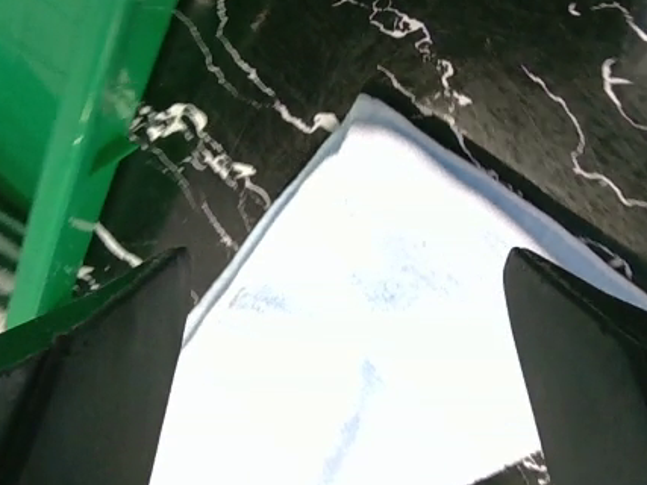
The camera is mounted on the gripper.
camera depth of the towel at (349, 388)	30.2 cm
